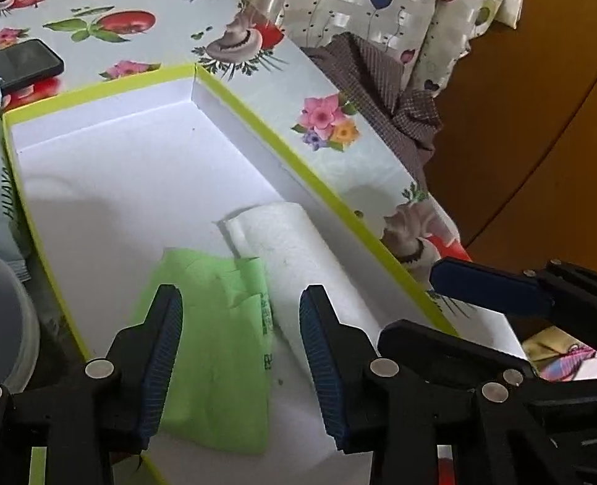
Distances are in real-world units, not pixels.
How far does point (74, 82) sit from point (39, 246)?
0.195 meters

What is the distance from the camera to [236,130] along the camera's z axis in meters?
0.257

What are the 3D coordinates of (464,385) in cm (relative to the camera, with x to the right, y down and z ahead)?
(5.3, 4.5, 10.5)

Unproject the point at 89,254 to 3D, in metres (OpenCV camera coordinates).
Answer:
(-0.111, 0.009, 0.183)

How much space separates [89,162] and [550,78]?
35.18 inches

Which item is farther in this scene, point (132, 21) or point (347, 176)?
point (132, 21)

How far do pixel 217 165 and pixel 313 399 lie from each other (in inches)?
6.35

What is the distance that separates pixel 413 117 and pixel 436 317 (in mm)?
444

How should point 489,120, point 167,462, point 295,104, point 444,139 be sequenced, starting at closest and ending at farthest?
1. point 167,462
2. point 295,104
3. point 489,120
4. point 444,139

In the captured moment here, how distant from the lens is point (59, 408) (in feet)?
0.196

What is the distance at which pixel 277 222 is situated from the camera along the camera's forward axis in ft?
0.677

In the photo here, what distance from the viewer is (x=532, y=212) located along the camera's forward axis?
0.814 meters

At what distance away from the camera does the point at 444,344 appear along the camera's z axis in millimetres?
116

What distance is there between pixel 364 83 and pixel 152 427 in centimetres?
62.0

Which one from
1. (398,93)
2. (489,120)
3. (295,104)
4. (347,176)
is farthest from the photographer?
(489,120)

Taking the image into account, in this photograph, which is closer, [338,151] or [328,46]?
[338,151]

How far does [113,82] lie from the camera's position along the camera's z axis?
0.729ft

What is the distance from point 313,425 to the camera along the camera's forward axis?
17.1 centimetres

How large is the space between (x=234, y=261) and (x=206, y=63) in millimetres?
222

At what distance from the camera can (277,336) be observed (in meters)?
0.190

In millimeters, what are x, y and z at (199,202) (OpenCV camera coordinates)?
(-61, -24, 227)

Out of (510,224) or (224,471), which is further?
(510,224)

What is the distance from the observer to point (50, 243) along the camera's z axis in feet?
0.580
